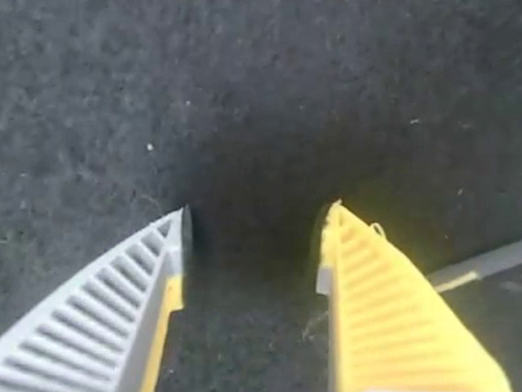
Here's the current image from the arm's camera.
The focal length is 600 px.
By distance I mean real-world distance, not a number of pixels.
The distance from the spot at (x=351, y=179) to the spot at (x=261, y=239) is 2 cm.
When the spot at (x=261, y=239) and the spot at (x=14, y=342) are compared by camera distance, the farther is the spot at (x=261, y=239).
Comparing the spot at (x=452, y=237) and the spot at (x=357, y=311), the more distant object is the spot at (x=452, y=237).
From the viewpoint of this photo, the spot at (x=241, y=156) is 11 cm away.
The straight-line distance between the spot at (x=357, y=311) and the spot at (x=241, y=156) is 3 cm.
